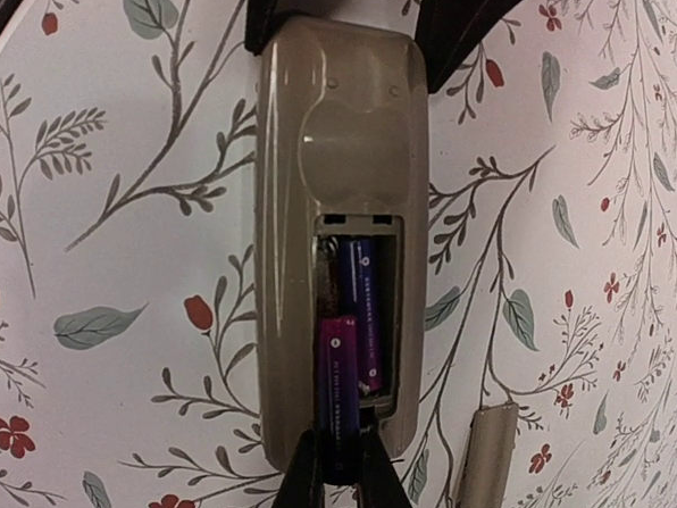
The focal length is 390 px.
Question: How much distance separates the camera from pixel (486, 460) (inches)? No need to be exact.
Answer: Maybe 5 in.

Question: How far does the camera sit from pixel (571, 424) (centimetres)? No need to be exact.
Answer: It's 16 cm away.

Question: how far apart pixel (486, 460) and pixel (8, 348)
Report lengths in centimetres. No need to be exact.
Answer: roughly 18 cm

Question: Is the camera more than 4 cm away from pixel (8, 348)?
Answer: yes

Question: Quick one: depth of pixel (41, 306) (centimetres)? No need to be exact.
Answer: 9 cm or so.

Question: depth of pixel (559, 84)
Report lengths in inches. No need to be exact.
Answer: The depth is 5 in.

